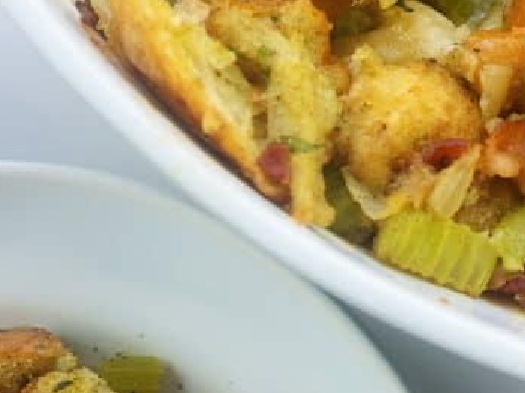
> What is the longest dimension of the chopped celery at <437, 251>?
0.9 inches.
